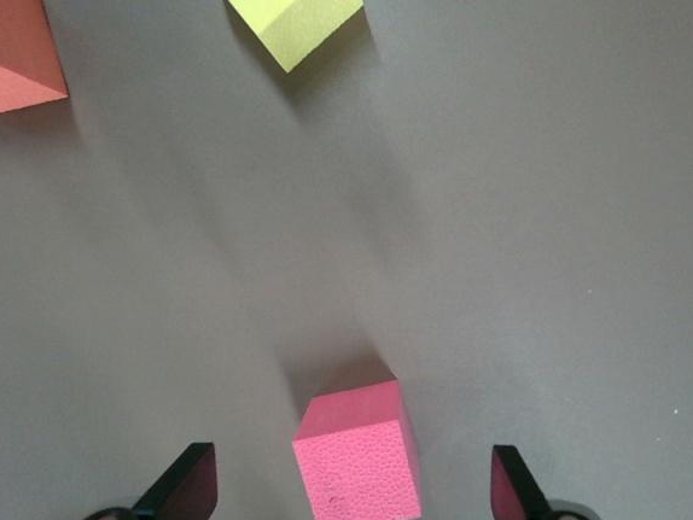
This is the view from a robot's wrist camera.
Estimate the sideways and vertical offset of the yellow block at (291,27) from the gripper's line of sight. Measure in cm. left: 3.6 centimetres, then up: 19.2 centimetres
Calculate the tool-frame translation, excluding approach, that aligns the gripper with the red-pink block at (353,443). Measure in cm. left: 0.6 centimetres, then down: 2.7 centimetres
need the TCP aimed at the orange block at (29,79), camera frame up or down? up
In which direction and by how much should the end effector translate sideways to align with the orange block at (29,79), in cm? left: 18.6 centimetres
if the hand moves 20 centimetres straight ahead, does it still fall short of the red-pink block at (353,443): no
